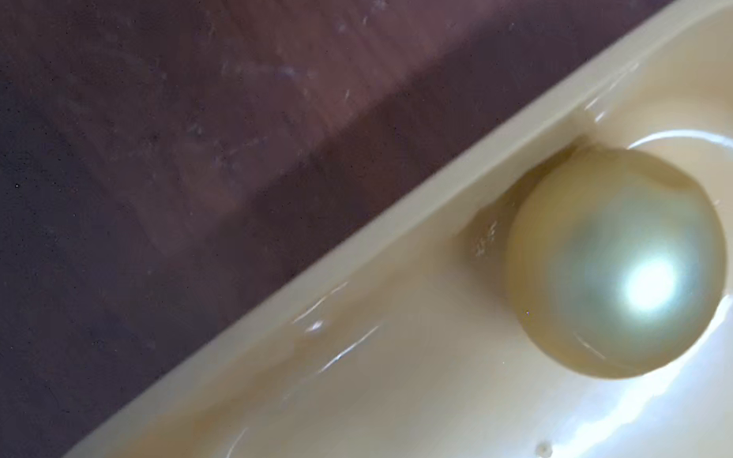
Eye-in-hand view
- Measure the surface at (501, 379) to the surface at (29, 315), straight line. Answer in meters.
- That's roughly 0.156 metres.
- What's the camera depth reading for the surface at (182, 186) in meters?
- Approximately 0.191 metres.
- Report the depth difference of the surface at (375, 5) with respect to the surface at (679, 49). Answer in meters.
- 0.068 metres behind.
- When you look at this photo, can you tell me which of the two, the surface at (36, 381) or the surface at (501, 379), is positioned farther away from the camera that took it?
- The farther one is the surface at (36, 381).
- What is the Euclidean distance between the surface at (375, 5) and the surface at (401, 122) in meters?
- Approximately 0.034 metres.
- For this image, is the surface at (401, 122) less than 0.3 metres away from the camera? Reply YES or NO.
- YES
